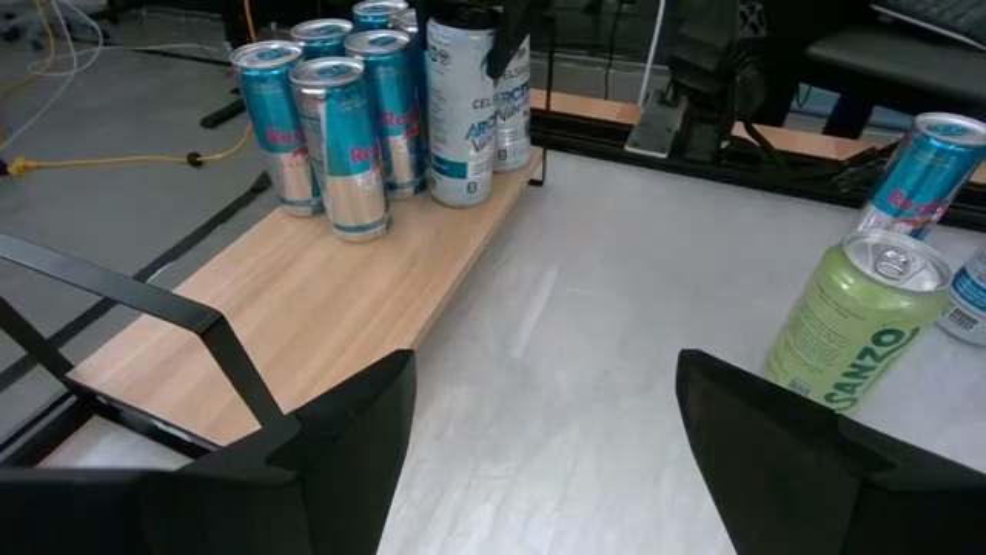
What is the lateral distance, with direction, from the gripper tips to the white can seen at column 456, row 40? 4.0 centimetres left, approximately.
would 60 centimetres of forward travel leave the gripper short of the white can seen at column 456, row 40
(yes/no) no
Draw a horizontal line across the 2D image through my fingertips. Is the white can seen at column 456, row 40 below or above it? The white can seen at column 456, row 40 appears above the fingertips in the 2D image.
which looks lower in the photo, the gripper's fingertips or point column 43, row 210 In the photo, the gripper's fingertips appear lower than point column 43, row 210.
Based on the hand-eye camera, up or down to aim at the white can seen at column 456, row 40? Up, toward the white can seen at column 456, row 40.
